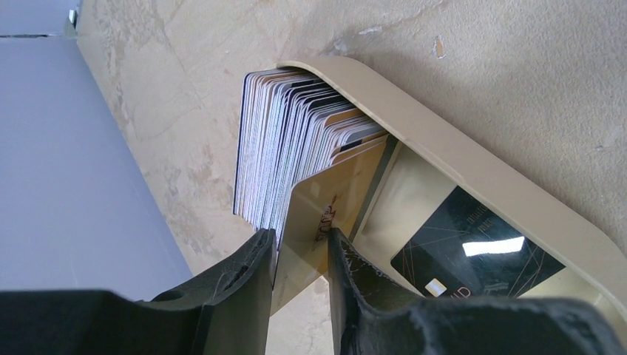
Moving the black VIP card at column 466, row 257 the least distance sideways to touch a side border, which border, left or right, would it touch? right
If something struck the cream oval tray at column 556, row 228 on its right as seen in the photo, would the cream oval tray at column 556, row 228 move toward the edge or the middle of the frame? the middle
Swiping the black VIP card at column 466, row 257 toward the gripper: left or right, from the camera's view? left
